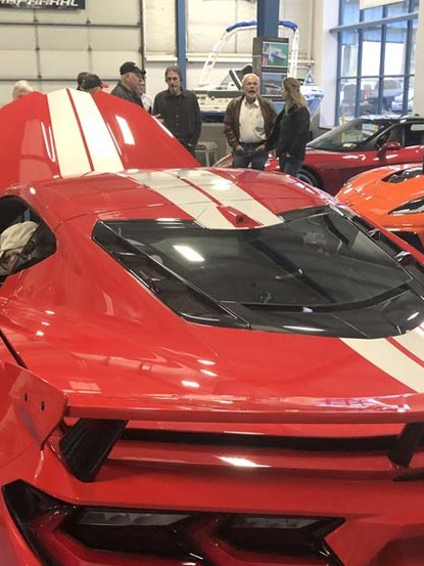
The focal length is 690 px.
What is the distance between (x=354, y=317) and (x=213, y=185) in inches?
33.2

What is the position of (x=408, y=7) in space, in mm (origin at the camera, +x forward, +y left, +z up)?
(17246, -4744, 6600)

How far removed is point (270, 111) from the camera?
8.75 meters

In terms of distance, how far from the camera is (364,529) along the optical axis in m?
1.05

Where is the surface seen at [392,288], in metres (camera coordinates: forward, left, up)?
(1.89, -0.50, -0.01)

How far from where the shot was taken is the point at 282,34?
18.5 m

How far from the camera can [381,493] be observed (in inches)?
42.7

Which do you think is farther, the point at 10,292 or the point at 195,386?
the point at 10,292

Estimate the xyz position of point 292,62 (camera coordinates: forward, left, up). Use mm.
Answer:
(15938, -1814, 4888)

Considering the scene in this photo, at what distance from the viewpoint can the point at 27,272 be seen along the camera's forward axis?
6.70 feet

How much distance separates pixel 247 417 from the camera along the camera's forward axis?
991 millimetres

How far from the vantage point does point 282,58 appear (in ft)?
31.2

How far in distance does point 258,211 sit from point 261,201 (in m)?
0.09

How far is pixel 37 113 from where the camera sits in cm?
326

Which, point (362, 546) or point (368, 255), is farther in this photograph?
point (368, 255)

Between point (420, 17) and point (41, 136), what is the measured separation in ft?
39.4

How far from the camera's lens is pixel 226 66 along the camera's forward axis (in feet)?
67.6

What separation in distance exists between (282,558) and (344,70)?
2125 centimetres

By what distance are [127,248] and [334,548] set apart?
3.47ft

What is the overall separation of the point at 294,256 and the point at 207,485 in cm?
101

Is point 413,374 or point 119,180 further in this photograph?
point 119,180

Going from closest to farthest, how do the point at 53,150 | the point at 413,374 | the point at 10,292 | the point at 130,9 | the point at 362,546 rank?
the point at 362,546 → the point at 413,374 → the point at 10,292 → the point at 53,150 → the point at 130,9

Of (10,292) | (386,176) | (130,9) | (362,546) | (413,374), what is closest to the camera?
(362,546)
